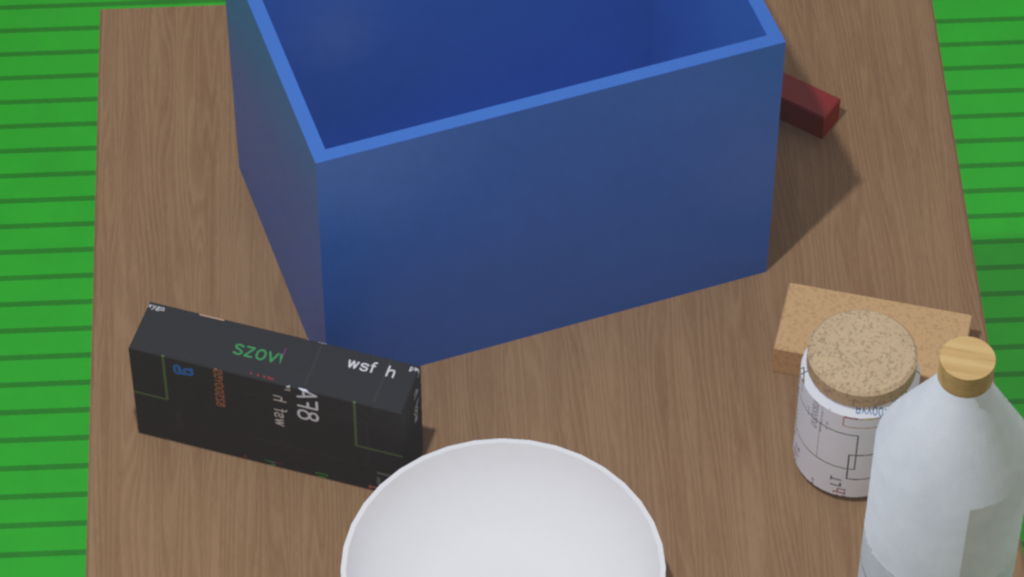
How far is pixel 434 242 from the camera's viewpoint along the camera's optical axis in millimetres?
2355

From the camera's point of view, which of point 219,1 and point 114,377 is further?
point 219,1

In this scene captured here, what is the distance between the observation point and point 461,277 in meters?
2.391

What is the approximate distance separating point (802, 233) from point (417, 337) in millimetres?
277

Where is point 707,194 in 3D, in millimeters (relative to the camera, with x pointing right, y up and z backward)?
(124, 59, -2412)

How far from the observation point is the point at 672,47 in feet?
8.334

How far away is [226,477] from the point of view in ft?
7.836

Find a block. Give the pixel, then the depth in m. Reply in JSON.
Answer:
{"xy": [807, 107], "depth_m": 2.556}

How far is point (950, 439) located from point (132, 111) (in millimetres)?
740

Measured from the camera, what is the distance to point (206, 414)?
237.2 cm

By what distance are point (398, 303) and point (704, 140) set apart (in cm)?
21.6

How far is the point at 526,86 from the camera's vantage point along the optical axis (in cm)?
257.5

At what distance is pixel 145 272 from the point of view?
2.493 meters

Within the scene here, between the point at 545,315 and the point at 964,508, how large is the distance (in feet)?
1.443

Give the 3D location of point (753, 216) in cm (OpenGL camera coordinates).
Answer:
(15.5, 4.6, -244.5)

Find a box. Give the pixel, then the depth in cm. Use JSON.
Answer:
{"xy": [275, 397], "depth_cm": 233.6}

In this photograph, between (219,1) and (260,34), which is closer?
(260,34)

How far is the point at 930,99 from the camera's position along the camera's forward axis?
259.1 centimetres

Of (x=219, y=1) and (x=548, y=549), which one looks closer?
(x=548, y=549)
